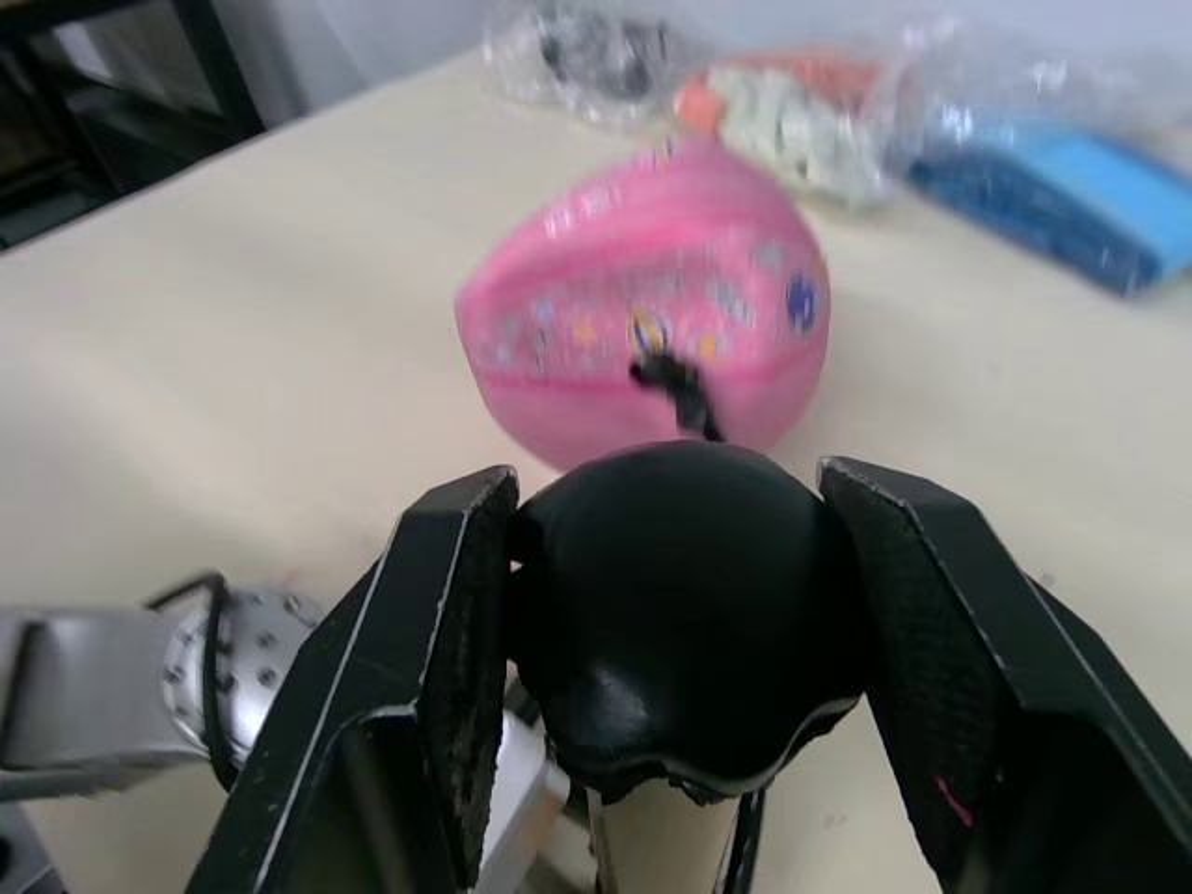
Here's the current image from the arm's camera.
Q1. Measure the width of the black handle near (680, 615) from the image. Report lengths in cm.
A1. 4.1 cm

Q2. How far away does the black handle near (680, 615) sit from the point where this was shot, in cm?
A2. 7.6 cm

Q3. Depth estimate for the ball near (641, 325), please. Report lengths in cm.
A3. 30.5 cm

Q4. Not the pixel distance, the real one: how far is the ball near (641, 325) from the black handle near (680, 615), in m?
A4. 0.239 m

